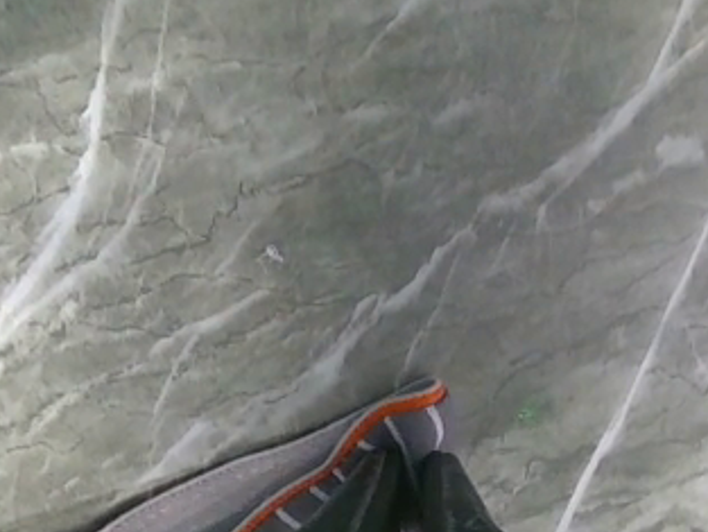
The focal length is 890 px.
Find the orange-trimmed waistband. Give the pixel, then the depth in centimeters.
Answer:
(272, 519), 15.1 centimeters

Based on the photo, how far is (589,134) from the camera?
0.13m

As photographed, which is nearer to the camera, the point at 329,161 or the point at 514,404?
the point at 329,161

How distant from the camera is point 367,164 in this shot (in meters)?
0.13

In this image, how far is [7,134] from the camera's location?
11.6 centimetres

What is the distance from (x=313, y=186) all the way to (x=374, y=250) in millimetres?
14

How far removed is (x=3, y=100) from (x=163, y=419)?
5.1cm

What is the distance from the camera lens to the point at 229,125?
0.398 feet

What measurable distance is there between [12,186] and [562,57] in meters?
0.08

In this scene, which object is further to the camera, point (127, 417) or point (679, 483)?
point (679, 483)

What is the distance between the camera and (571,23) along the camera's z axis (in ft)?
0.41

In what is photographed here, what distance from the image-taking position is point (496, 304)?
0.14 meters

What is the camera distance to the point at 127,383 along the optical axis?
13.4 cm

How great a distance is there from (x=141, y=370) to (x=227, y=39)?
1.93 inches

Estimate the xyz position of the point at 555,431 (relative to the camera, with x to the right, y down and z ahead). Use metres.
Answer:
(0.037, 0.030, 0.158)

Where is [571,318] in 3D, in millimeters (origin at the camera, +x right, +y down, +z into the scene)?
(37, 9, 148)

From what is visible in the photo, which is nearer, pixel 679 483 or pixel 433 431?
pixel 433 431

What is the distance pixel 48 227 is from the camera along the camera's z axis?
121mm
